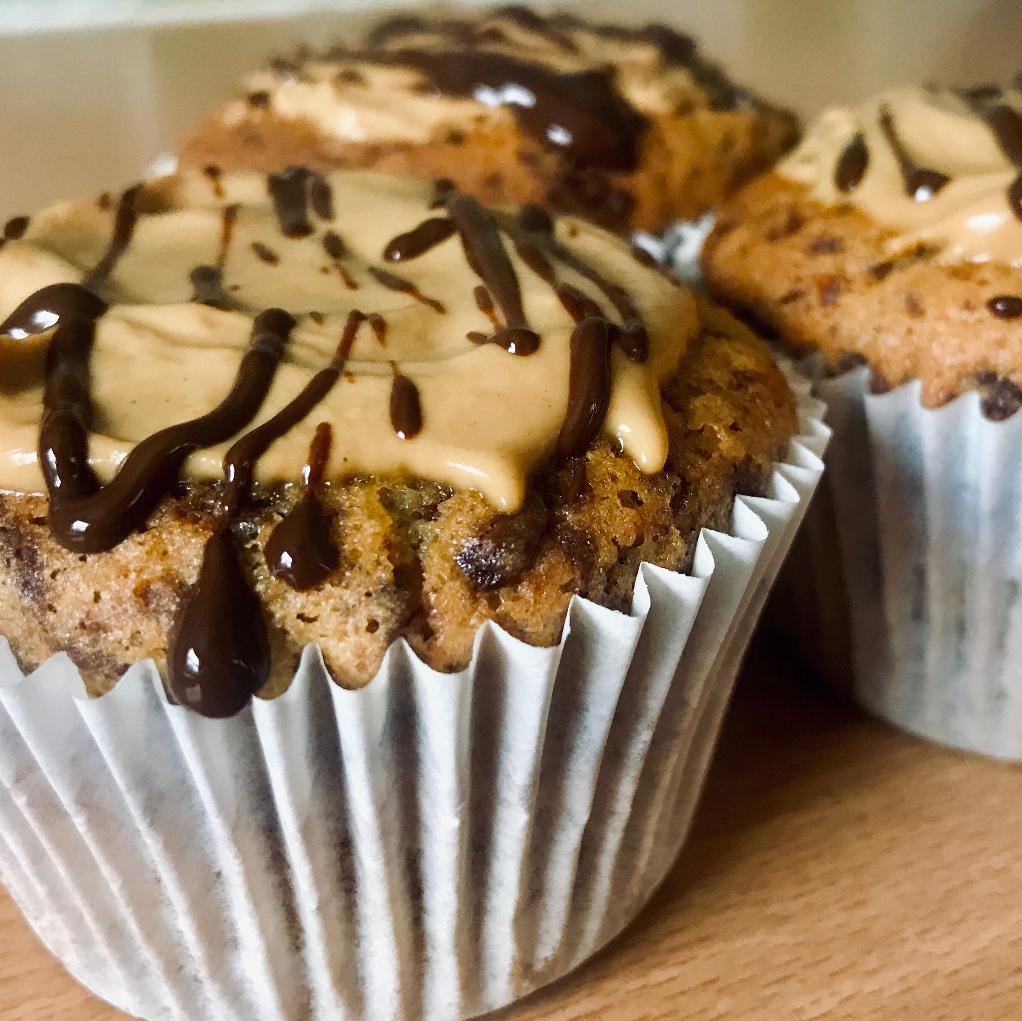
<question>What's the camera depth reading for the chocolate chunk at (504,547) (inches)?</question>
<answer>Roughly 4.7 inches</answer>
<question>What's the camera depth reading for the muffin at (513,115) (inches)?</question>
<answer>Roughly 6.8 inches</answer>
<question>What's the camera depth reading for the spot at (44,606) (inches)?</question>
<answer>Roughly 4.6 inches</answer>
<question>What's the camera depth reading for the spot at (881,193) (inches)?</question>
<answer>Roughly 6.1 inches</answer>
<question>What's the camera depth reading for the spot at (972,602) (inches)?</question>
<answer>Roughly 6.0 inches</answer>
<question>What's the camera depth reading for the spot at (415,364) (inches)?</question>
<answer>Roughly 4.8 inches</answer>
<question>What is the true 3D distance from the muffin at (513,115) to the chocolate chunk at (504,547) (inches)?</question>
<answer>Roughly 2.9 inches</answer>
